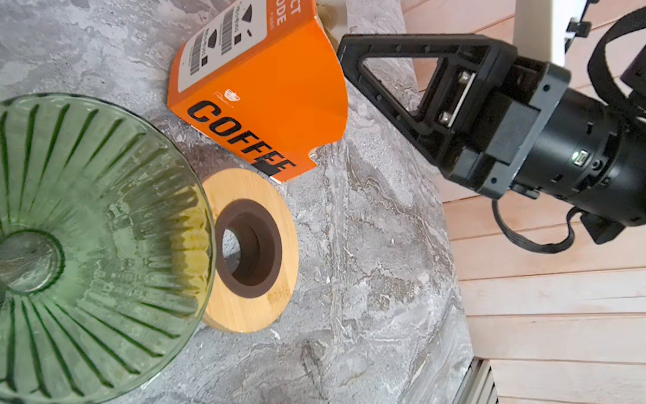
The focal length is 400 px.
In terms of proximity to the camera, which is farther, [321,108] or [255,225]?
[255,225]

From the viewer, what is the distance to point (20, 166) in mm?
138

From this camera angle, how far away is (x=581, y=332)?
63.2 centimetres

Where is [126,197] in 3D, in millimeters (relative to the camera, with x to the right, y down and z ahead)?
(-83, -2, 168)

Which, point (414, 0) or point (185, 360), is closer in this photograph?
point (185, 360)

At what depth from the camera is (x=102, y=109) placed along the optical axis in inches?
5.55

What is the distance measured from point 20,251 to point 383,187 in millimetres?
370

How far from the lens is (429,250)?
0.569 metres

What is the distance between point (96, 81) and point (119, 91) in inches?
0.51

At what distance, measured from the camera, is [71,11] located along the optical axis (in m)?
0.217

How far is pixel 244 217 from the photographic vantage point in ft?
0.873

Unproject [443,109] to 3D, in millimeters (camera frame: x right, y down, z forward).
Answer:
(67, -47, 221)

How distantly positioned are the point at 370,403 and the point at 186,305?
0.291 meters

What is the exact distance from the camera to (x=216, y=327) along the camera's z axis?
0.236 meters

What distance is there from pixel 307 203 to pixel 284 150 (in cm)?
8.1

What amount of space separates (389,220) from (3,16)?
15.18 inches

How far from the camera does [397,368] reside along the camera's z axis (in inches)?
17.44

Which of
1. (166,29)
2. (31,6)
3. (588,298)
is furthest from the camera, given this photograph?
(588,298)

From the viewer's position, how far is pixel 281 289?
0.275m

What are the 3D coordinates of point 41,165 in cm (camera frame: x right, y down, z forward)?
(-10.2, -1.2, 14.3)

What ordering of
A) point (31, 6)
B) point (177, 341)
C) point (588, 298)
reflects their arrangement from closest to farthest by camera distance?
point (177, 341)
point (31, 6)
point (588, 298)

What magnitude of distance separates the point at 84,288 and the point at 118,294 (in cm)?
1.5
